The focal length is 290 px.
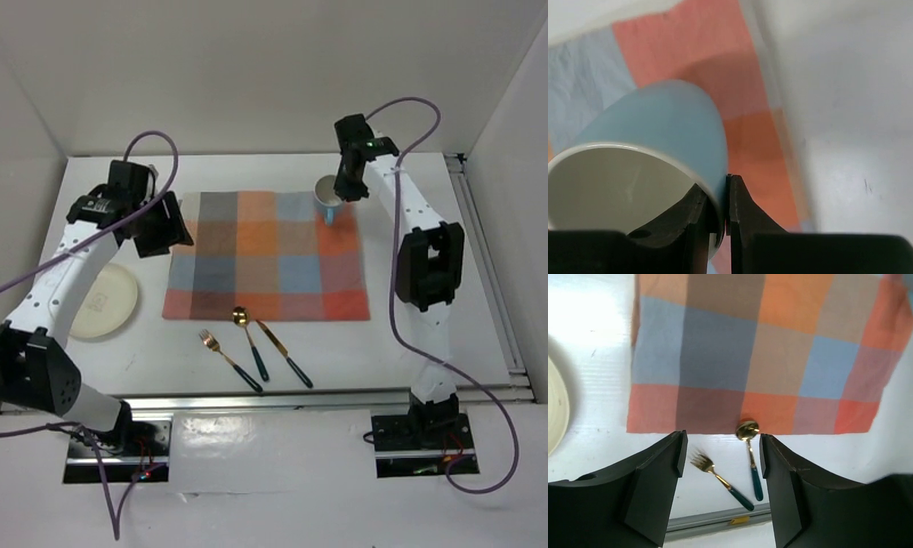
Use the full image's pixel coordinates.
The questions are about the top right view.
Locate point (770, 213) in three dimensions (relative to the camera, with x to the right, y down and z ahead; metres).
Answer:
(0.036, 0.070, 0.261)

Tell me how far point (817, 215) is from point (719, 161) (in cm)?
17.2

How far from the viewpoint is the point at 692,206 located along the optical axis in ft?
0.322

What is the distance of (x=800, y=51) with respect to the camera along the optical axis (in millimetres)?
234

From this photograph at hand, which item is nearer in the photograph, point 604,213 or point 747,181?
point 604,213

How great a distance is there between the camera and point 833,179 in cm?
26.2

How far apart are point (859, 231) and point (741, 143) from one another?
148mm

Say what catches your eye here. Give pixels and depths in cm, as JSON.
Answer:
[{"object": "cup", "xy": [660, 136], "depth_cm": 12.4}]

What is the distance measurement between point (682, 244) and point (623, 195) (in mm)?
122

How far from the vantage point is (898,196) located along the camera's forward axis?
0.261 meters

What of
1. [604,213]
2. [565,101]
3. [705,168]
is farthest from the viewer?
[565,101]

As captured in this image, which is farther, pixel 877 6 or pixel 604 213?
pixel 877 6

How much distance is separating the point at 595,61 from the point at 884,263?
259 millimetres

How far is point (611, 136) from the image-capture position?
11.7cm

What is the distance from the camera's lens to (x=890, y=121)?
9.60 inches

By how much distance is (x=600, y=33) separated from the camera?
0.236m

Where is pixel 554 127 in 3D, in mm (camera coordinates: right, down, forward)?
(-159, -8, 258)

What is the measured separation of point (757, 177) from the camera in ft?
0.831
